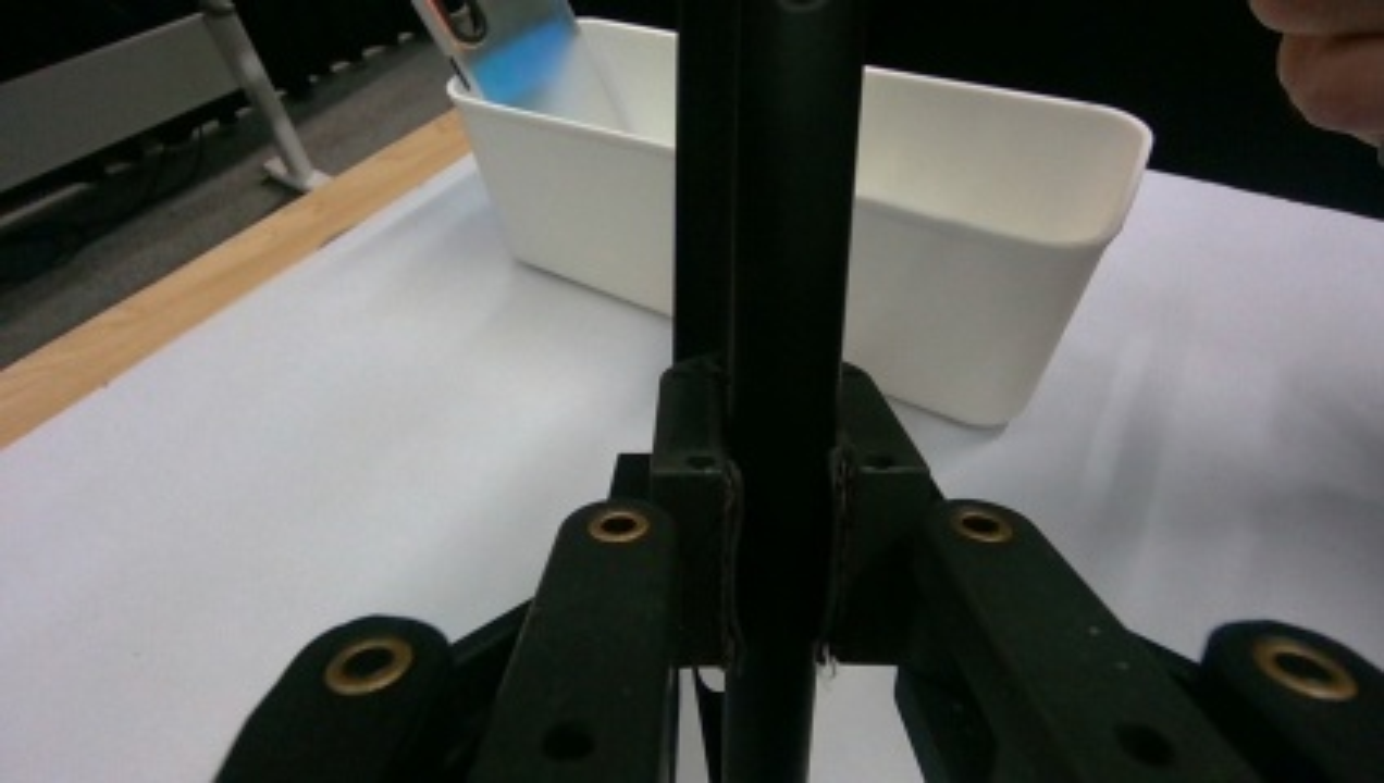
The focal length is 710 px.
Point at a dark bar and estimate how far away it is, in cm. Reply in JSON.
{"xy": [801, 34], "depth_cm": 6.3}
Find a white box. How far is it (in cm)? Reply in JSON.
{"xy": [997, 177], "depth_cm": 29.7}
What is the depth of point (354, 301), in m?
0.366
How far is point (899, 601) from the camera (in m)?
0.079
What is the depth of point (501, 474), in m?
0.284
